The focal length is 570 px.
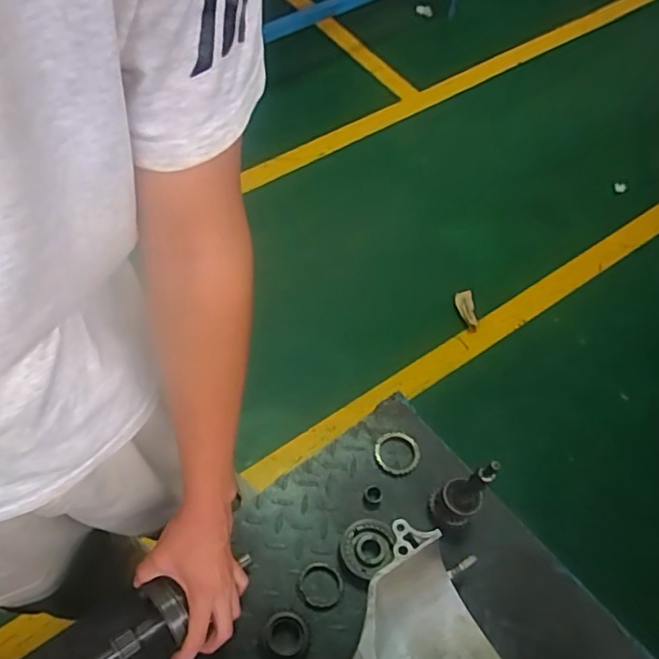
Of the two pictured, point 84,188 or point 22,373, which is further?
point 22,373

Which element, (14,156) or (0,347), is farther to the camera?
(0,347)

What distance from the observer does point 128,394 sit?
1.595 ft

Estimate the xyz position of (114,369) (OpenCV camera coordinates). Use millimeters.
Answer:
(-185, 36, 462)

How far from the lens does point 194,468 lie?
0.51 meters

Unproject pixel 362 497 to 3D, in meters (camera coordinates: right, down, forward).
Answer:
(0.038, 0.213, 0.687)

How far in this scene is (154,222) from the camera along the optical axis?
0.38m

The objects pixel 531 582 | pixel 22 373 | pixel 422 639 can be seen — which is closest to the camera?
pixel 22 373

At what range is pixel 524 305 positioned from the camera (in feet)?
6.20

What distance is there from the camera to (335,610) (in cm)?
61.2

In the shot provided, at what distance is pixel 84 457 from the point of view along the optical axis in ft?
1.52

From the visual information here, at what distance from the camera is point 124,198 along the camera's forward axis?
13.31 inches

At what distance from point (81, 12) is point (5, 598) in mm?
606

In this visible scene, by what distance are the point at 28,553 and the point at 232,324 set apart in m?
0.36

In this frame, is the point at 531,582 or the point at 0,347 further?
the point at 531,582

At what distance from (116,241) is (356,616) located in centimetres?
49.3

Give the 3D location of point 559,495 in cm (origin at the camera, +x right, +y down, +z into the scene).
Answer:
(63.5, 48.3, 162.8)

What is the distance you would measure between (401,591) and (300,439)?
2.922 ft

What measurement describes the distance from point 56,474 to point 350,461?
0.38 meters

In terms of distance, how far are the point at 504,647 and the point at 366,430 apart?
0.30m

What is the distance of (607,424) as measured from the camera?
1.71 meters

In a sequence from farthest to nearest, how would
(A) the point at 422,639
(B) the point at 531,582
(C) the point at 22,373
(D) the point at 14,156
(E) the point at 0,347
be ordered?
(B) the point at 531,582 > (A) the point at 422,639 > (C) the point at 22,373 > (E) the point at 0,347 > (D) the point at 14,156

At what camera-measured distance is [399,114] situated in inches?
92.47
